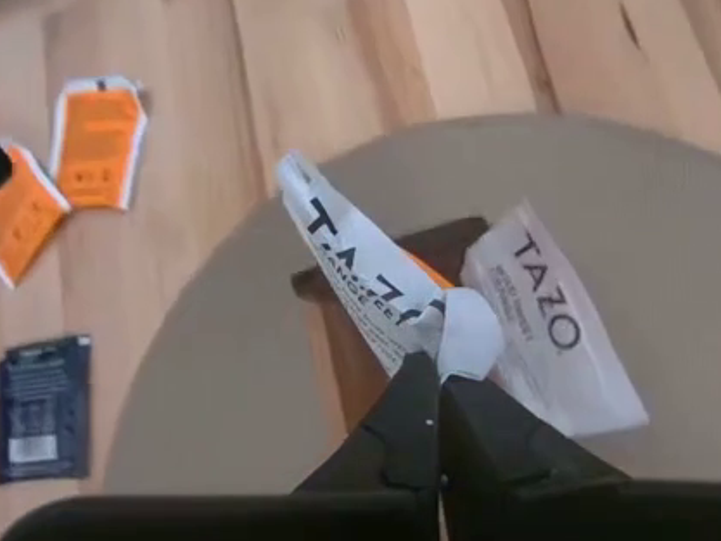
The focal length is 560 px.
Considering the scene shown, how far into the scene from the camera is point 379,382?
21.3 centimetres

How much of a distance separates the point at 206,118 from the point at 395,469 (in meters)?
0.29

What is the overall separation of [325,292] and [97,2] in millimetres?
283

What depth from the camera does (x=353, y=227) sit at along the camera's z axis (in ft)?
0.44

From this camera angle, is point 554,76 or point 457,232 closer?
point 457,232

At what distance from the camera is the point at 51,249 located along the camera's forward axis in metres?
0.34

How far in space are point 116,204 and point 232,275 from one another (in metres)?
0.09

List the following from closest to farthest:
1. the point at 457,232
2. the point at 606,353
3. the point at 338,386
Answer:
the point at 606,353 < the point at 457,232 < the point at 338,386

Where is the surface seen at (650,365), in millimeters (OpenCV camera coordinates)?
(113, 37, 212)

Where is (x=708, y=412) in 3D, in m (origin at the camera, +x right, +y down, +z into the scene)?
(0.130, 0.053, 0.202)

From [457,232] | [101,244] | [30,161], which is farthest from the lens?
[30,161]

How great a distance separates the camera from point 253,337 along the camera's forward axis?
0.28m

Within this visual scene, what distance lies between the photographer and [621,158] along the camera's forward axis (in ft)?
0.75

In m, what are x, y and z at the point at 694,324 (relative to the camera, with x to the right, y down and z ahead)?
(0.128, 0.021, 0.210)

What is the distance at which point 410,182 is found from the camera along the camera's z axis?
0.26 m

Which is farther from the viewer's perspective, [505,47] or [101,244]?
[101,244]

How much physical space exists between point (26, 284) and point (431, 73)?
262 mm

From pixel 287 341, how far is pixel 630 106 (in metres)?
0.18

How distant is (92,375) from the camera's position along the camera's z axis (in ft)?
1.01

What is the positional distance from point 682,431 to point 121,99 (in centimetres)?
33.2

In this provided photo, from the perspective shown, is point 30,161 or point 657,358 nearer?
point 657,358

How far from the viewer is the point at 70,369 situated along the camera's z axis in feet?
1.01

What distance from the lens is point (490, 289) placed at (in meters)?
0.17
